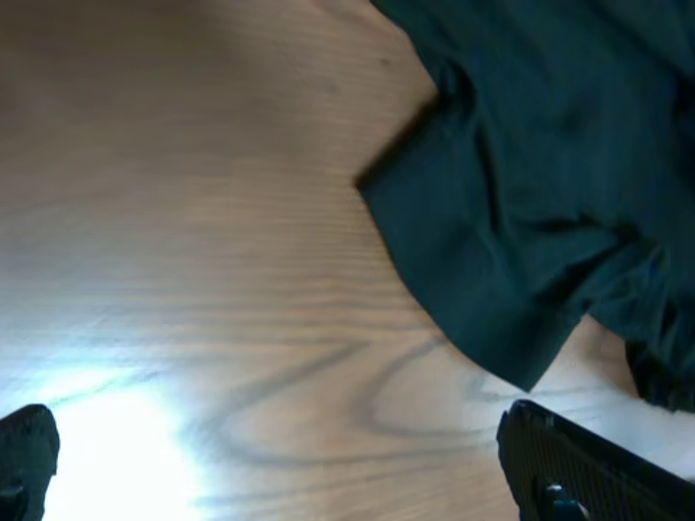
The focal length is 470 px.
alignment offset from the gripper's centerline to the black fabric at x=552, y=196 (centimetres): right: 20, down: 4
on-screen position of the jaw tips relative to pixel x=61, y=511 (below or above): above
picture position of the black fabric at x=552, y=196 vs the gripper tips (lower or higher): higher
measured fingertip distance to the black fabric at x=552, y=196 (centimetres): 33
